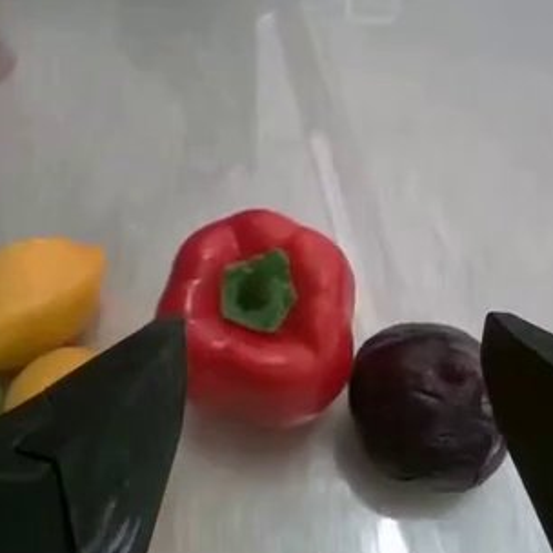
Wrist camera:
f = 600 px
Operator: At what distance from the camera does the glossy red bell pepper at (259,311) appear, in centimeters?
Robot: 20.5 centimeters
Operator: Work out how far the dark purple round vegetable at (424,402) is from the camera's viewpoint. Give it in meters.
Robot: 0.208 meters
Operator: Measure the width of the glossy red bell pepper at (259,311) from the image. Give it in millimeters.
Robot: 67 millimeters
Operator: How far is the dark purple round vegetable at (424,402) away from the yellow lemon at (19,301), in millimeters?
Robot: 159 millimeters
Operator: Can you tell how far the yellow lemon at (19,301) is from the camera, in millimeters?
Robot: 234 millimeters
